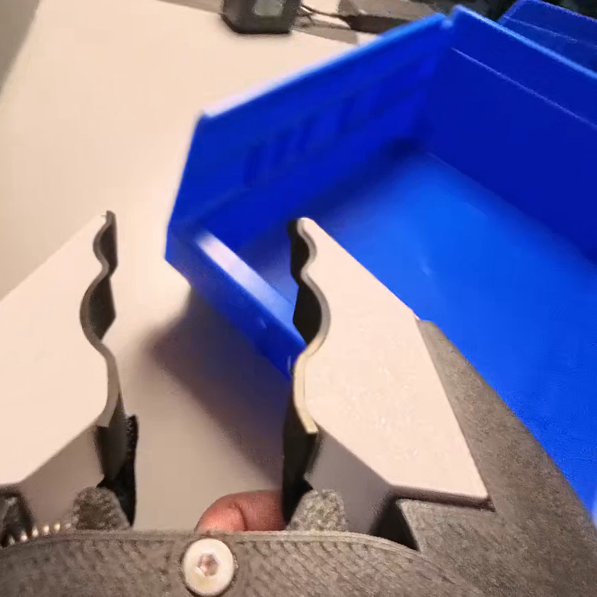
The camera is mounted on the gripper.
Along the camera's viewing axis, the surface at (578, 224) is 38.4 centimeters out.
Straight-line distance, the surface at (492, 144) to the surface at (197, 357): 30.0 centimeters.
When the surface at (92, 434) and the surface at (558, 134) are compared by distance to the camera, the closer is the surface at (92, 434).
The nearer to the camera, of the surface at (375, 98) and the surface at (356, 521), is the surface at (356, 521).
